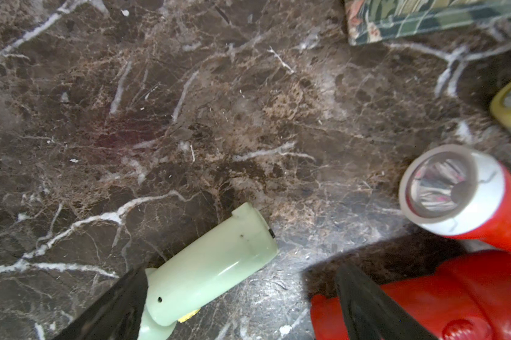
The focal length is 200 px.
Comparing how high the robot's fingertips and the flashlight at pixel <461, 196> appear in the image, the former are lower.
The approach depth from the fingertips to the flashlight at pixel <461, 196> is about 0.021 m.
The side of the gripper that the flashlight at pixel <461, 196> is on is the right.
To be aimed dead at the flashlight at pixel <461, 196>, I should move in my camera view up.
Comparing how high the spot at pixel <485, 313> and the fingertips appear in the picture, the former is lower.
